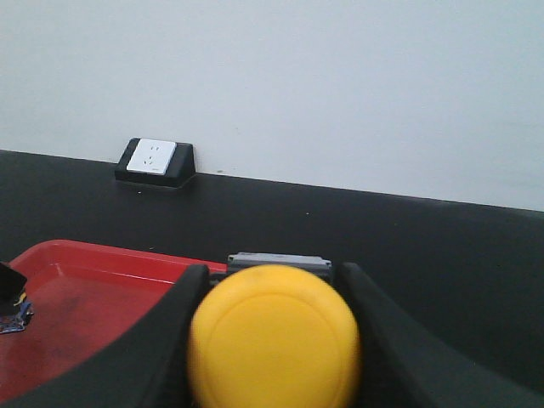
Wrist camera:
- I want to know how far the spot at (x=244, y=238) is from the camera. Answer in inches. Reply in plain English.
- The depth is 27.8 inches.
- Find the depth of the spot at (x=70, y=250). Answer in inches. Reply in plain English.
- Maybe 24.5 inches.
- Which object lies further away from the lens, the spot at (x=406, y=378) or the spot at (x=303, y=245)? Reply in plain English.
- The spot at (x=303, y=245) is farther.
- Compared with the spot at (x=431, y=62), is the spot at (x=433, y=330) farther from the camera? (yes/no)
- No.
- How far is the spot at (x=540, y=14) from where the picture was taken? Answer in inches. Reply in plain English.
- Depth: 26.1 inches.
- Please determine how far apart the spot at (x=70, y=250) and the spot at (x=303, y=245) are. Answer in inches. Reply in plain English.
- It comes to 13.9 inches.
